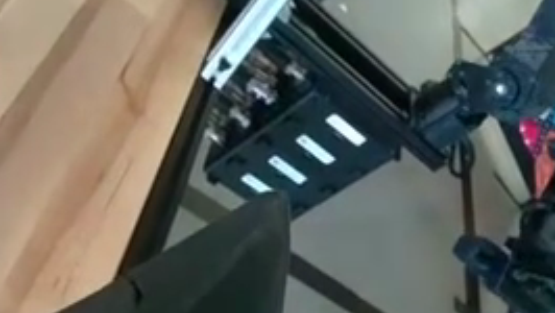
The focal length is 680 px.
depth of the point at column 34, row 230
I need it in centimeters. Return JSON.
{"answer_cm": 38.8}

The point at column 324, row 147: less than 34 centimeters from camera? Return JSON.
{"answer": false}

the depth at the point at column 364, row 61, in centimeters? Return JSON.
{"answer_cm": 69.2}

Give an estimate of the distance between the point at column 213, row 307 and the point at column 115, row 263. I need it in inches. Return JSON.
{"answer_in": 13.7}

